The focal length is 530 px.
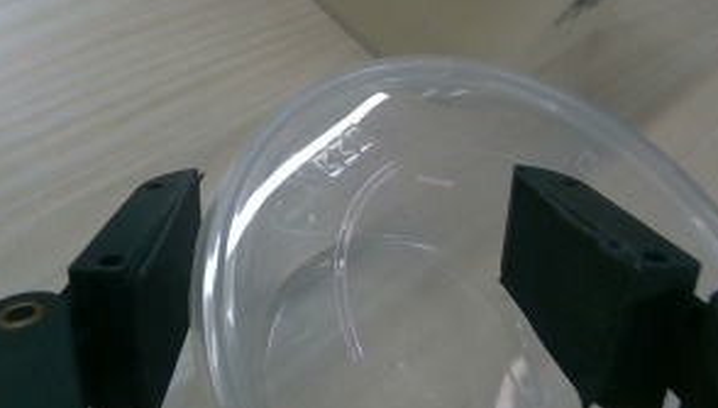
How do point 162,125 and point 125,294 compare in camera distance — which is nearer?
point 125,294

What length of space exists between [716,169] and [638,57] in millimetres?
69

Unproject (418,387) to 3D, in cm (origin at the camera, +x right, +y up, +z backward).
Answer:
(1.7, -5.2, -15.6)

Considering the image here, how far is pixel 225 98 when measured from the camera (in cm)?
19.7

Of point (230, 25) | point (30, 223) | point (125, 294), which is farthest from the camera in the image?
point (230, 25)

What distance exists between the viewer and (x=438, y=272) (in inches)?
7.07

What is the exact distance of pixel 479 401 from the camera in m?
0.16

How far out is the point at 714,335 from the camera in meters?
0.07

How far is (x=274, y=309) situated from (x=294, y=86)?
9.3 cm

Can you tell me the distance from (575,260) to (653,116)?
21.2 cm

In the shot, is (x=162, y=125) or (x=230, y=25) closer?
(x=162, y=125)

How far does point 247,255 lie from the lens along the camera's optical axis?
6.44 inches

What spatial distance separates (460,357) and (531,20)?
0.12m

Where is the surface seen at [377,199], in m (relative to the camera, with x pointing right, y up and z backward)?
(0.006, 0.002, -0.184)

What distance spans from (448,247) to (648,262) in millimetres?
114

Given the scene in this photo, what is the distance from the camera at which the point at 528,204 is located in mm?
95

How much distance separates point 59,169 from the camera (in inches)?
6.46

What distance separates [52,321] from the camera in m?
0.06

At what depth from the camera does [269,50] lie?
215 mm

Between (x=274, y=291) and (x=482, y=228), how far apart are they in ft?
0.26

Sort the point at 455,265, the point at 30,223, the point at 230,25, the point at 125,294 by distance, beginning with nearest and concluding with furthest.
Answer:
the point at 125,294
the point at 30,223
the point at 455,265
the point at 230,25

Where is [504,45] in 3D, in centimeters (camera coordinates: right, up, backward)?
(5.2, 5.8, -19.4)
